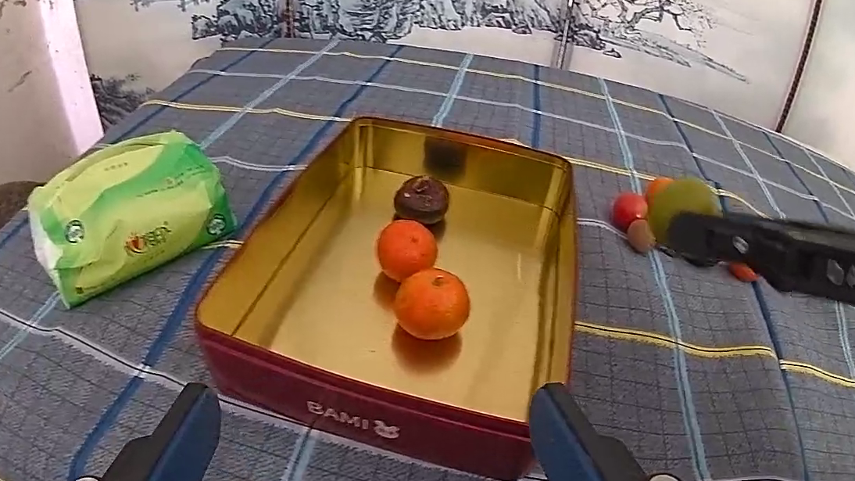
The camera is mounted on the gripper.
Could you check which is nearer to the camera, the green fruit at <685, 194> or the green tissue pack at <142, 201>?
The green fruit
